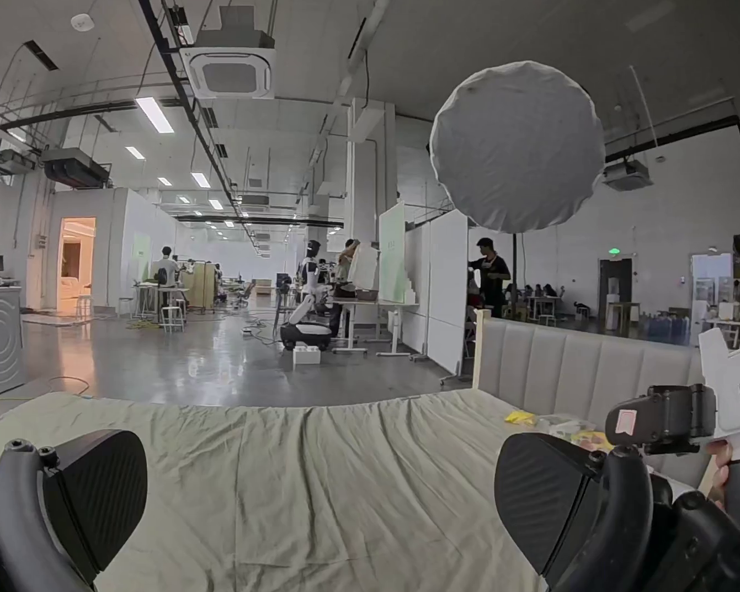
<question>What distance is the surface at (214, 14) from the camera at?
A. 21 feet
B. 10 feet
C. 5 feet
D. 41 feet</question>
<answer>B</answer>
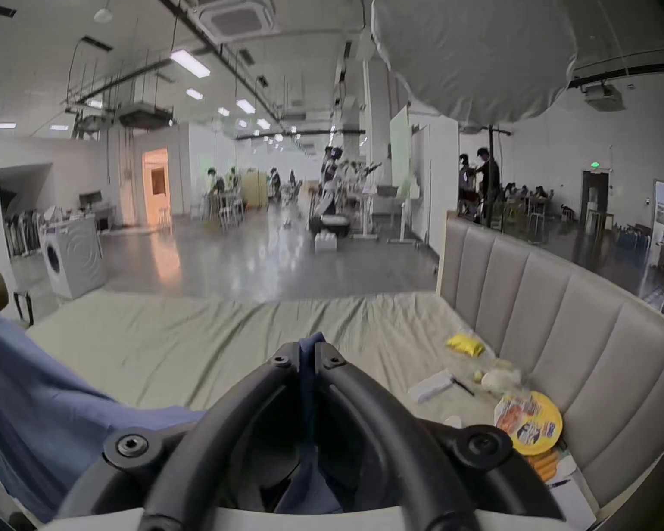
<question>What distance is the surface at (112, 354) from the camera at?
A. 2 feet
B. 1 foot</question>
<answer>A</answer>
